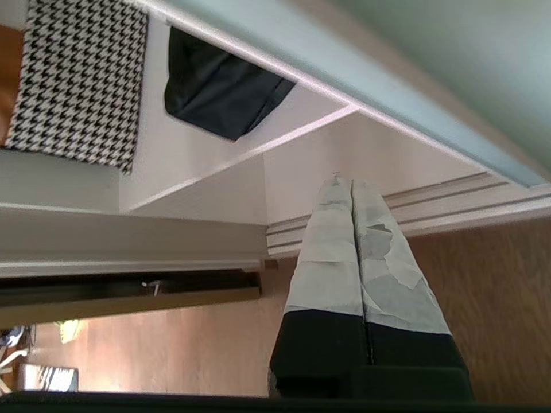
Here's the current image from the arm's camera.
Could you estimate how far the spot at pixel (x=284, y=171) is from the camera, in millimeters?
Approximately 1129 millimeters.
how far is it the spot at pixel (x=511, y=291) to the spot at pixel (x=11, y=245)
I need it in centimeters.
98.5 centimeters or so.
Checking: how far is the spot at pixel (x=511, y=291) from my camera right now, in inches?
Maybe 28.1 inches.
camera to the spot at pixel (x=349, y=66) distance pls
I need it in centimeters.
Estimated at 18.6 centimeters.
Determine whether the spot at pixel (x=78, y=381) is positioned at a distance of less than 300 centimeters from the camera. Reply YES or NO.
YES
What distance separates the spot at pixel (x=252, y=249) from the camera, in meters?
Roughly 1.145 meters from the viewpoint.
